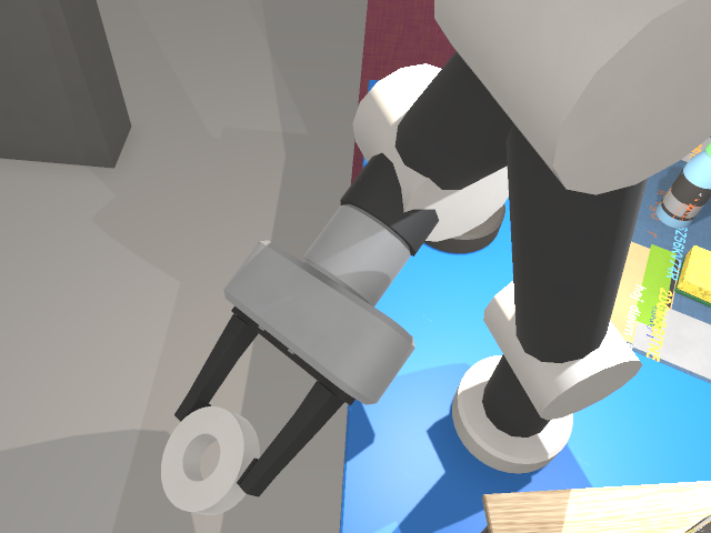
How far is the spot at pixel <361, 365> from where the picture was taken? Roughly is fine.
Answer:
The depth is 383 millimetres.
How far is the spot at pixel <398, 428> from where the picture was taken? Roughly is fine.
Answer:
The depth is 631 millimetres.
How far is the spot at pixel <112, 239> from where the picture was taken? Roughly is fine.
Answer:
The depth is 1591 millimetres.
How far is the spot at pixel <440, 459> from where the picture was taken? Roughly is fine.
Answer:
The depth is 614 millimetres.
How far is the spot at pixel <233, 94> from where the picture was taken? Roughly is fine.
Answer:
The depth is 1972 millimetres.
